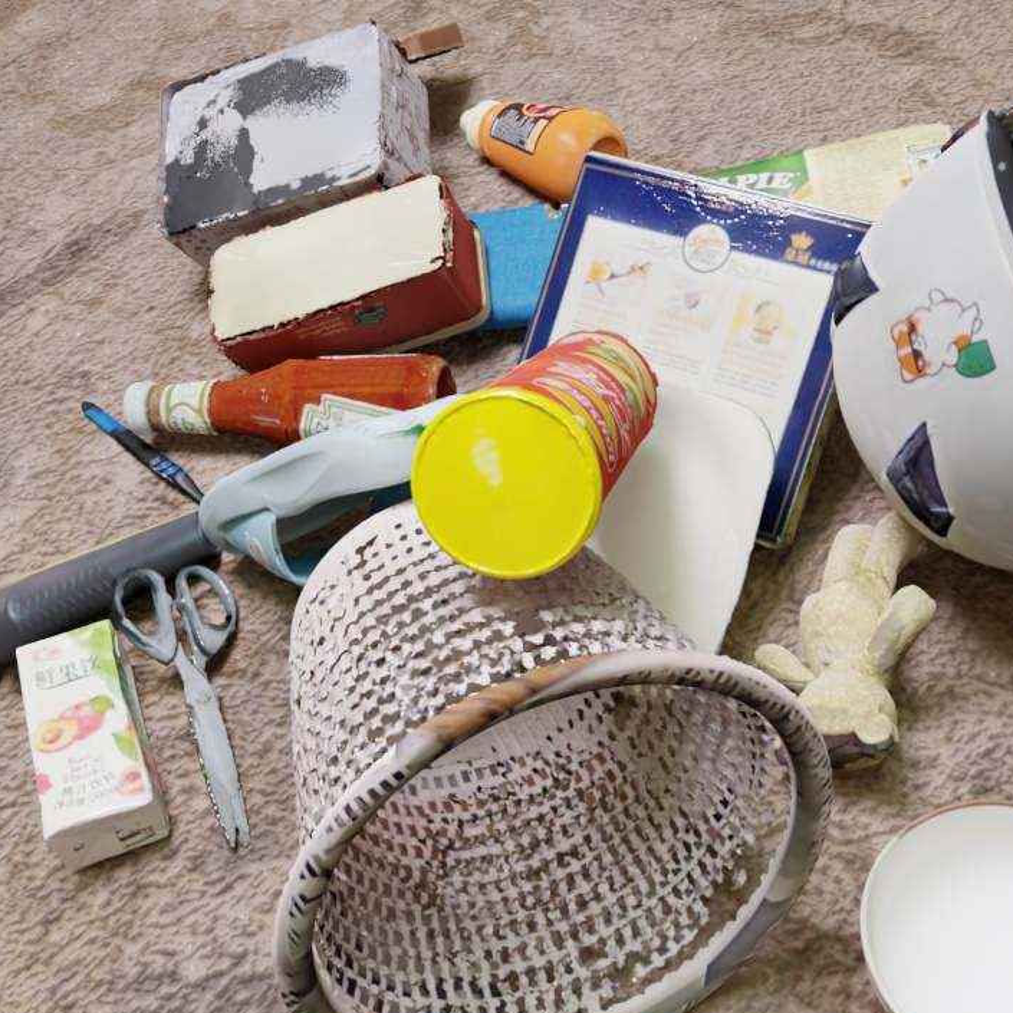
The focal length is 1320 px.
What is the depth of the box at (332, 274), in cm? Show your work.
Edge pixels: (210, 331), (484, 242)
Actual size ~ 18.3 cm
Apparent size = sqrt((484 - 210)**2 + (331 - 242)**2) = 288 px
Distance from the camera = focal length * actual size / apparent size = 1320 * 18.3 / 288 = 83.9 cm
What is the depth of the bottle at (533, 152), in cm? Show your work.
Edge pixels: (460, 122), (627, 155)
Actual size ~ 12.4 cm
Apparent size = sqrt((627 - 460)**2 + (155 - 122)**2) = 170 px
Distance from the camera = focal length * actual size / apparent size = 1320 * 12.4 / 170 = 96.3 cm
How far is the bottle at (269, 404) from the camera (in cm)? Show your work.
Edge pixels: (128, 427), (452, 376)
Actual size ~ 20.3 cm
Apparent size = sqrt((452 - 128)**2 + (427 - 376)**2) = 328 px
Distance from the camera = focal length * actual size / apparent size = 1320 * 20.3 / 328 = 81.7 cm
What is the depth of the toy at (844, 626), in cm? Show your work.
Edge pixels: (894, 513), (836, 767)
Actual size ~ 13.1 cm
Apparent size = sqrt((894 - 836)**2 + (767 - 513)**2) = 261 px
Distance from the camera = focal length * actual size / apparent size = 1320 * 13.1 / 261 = 66.3 cm
